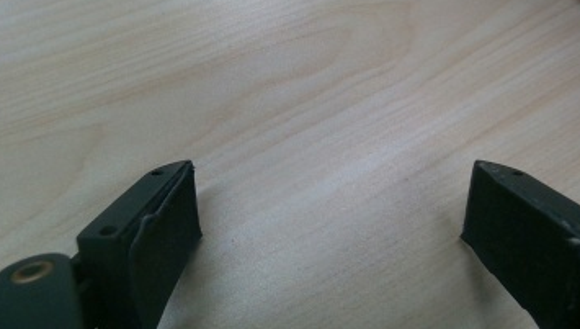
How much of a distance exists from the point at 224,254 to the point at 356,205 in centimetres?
4.2

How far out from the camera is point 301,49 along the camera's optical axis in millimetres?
134

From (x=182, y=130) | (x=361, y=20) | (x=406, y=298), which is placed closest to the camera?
(x=406, y=298)

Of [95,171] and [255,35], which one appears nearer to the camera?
[95,171]

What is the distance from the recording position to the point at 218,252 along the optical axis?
0.103m

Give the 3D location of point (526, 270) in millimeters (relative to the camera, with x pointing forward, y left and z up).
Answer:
(71, -48, -22)

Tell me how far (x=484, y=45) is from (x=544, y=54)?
24mm

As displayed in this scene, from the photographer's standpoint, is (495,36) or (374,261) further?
(495,36)

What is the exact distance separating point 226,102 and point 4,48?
86 millimetres

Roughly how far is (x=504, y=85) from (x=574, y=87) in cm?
2.7

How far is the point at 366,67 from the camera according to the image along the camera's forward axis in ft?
0.432

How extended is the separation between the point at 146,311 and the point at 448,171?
96mm

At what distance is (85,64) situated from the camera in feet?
0.424

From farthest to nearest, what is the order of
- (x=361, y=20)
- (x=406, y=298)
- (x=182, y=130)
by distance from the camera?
(x=361, y=20) → (x=182, y=130) → (x=406, y=298)

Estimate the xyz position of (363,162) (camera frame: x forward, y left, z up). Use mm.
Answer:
(116, -24, 1)

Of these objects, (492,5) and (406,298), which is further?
(492,5)

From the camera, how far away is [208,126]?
12.0 cm

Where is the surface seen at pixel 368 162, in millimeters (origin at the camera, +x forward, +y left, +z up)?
(116, -26, 1)

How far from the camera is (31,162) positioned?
11.3cm

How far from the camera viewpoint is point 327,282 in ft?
0.329

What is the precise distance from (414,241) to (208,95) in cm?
8.3

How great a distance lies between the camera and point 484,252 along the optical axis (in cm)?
8.5

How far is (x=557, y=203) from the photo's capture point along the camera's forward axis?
0.223ft
